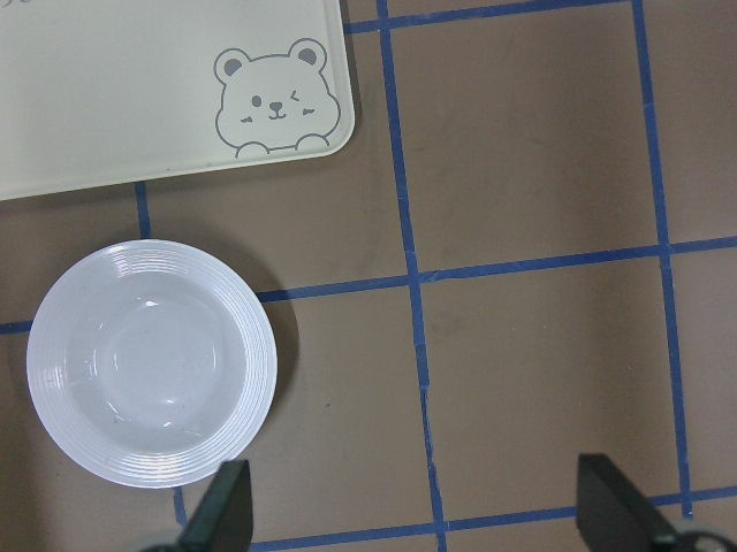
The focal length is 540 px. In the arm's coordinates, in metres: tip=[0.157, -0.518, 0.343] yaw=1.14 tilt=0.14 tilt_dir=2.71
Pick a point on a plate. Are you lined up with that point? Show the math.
Plate: pixel (152, 350)
Where the gripper would land: (386, 348)
Offset right in the image ~ -0.219 m
Offset up in the image ~ 0.005 m
Image right, in the arm's axes = (cos(yaw), sin(yaw)) = (cos(1.14), sin(1.14)) = (0.418, 0.909)
Image up, in the arm's axes = (-sin(yaw), cos(yaw)) = (-0.909, 0.418)
Move = offset right * image right + offset up * image up = -0.219 * (0.418, 0.909) + 0.005 * (-0.909, 0.418) = (-0.096, -0.197) m
Goal = tip + move = (0.157, -0.518) + (-0.096, -0.197) = (0.061, -0.715) m
Distance to move = sqrt((-0.096)**2 + (-0.197)**2) = 0.219 m
Lined up (within 0.02 m)? 0.219 >= 0.02, so no
